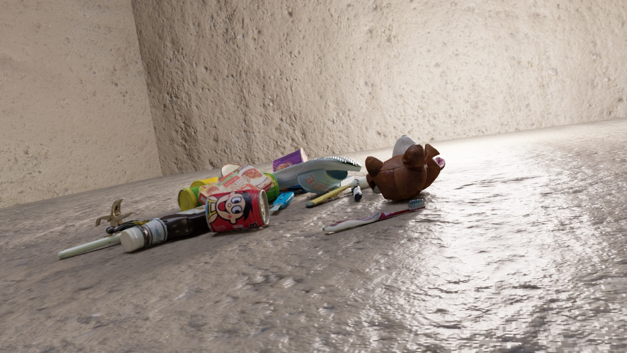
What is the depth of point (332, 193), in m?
0.948
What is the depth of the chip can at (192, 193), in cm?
98.2
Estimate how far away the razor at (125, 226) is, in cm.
84.9
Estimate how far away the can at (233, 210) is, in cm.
75.5
